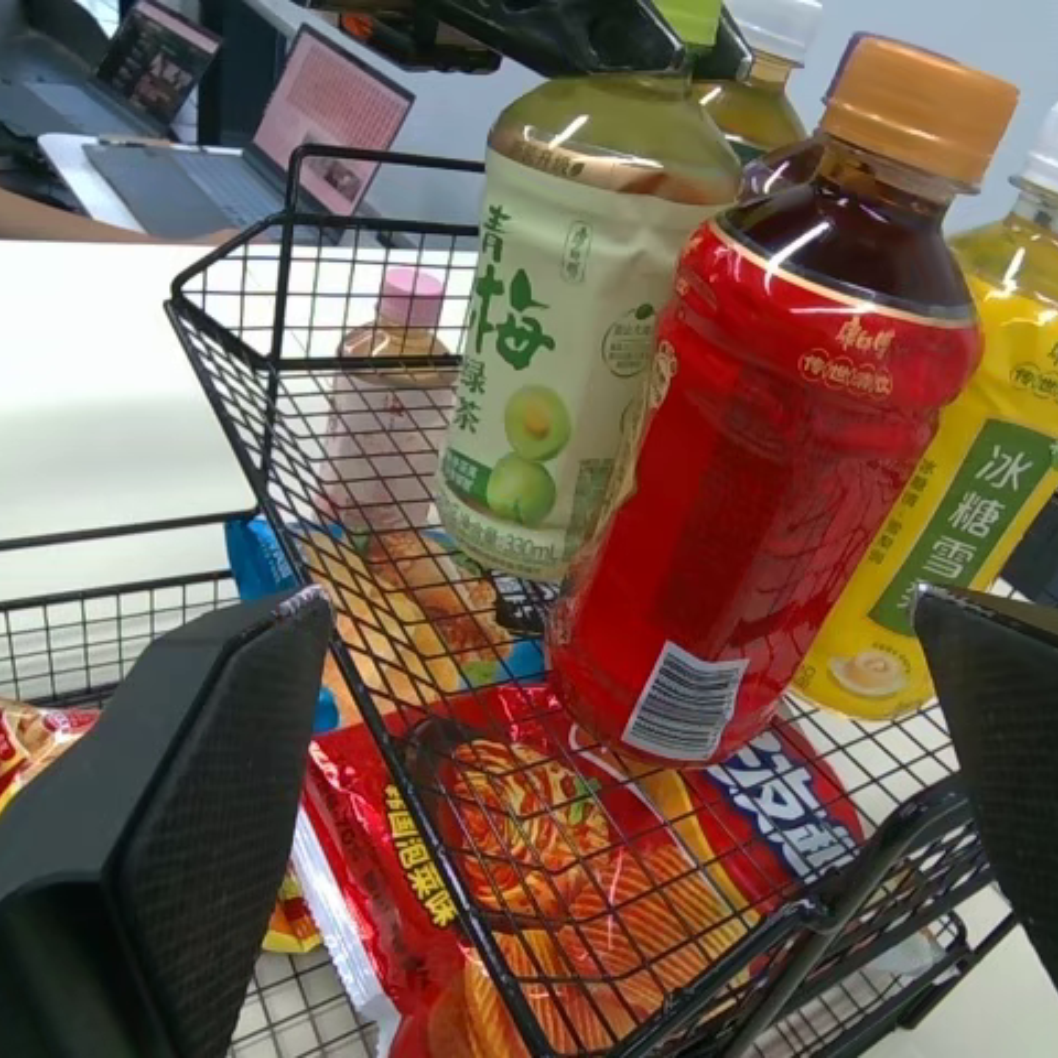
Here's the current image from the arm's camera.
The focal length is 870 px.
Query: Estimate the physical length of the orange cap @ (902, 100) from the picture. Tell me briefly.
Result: That's around 1.1 inches.
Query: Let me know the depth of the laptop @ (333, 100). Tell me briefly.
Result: Depth: 45.7 inches.
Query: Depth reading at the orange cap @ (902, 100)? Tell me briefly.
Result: It's about 5.5 inches away.
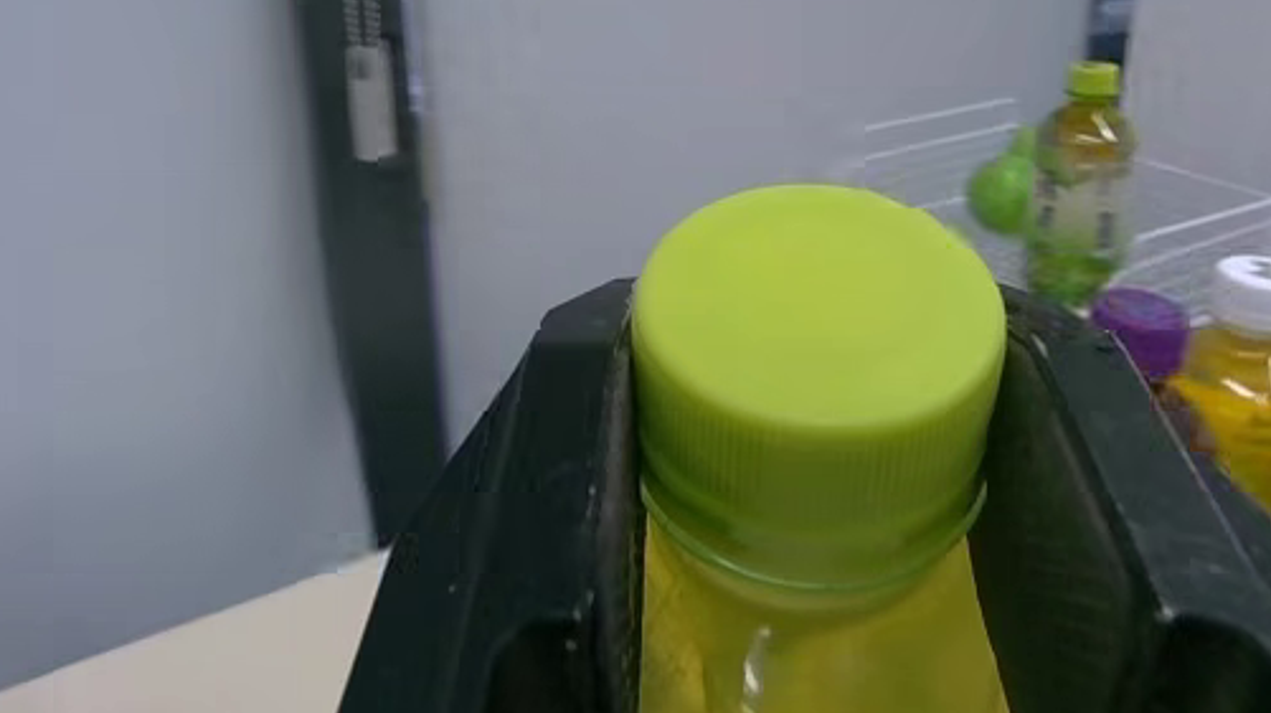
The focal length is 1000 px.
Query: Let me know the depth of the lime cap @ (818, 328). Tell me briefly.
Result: Depth: 3.1 inches.
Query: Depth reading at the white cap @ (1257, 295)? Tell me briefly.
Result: It's about 13.3 inches away.
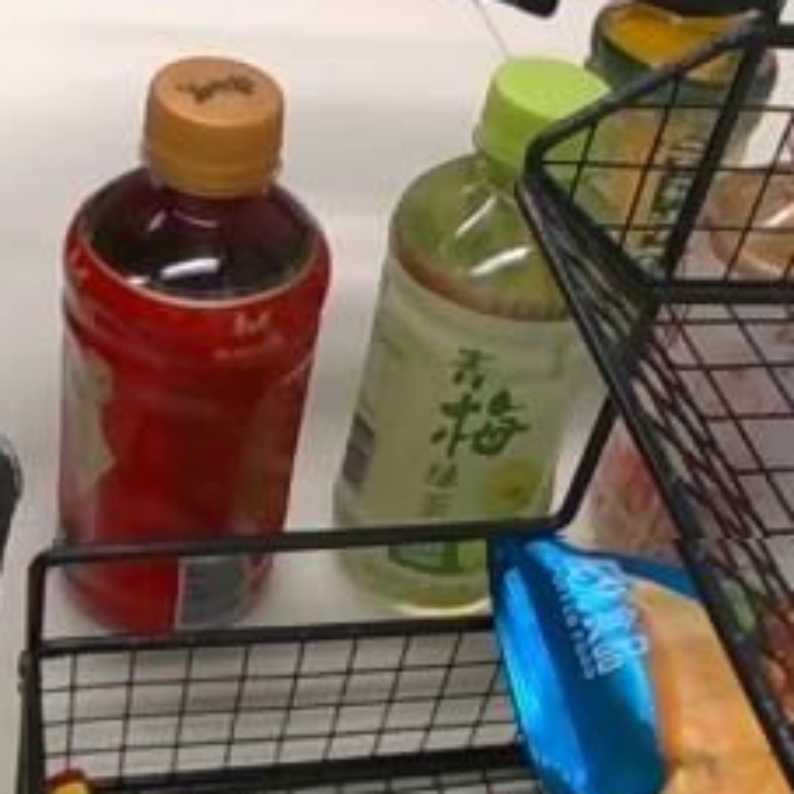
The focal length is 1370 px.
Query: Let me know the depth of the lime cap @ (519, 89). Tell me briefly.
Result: Depth: 12.1 inches.
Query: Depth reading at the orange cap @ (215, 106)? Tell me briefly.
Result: It's about 11.1 inches away.
